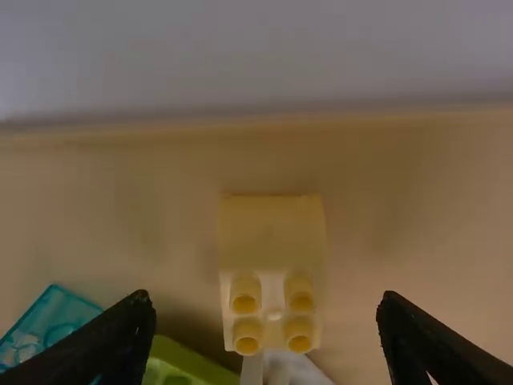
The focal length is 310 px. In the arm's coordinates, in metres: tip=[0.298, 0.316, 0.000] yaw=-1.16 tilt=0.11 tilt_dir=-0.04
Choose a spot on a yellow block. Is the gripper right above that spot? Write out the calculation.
Yellow block: at (272, 233)
Where the gripper would land: (264, 308)
Error right in the picture ≈ 0.003 m
Error up in the picture ≈ 0.022 m
Picture right, in the arm's axes = (cos(yaw), sin(yaw)) = (cos(-1.16), sin(-1.16)) = (0.399, -0.917)
Picture up, in the arm's axes = (-sin(yaw), cos(yaw)) = (0.917, 0.399)
Move = error right × picture right + error up × picture up = 0.003 × (0.399, -0.917) + 0.022 × (0.917, 0.399) = (0.021, 0.006) m
Goal = tip + move = (0.298, 0.316) + (0.021, 0.006) = (0.319, 0.322) m
Length of the move = √(0.021² + 0.006²) = 0.022 m
Lined up (within 0.02 m)? 0.022 ≥ 0.02, so no
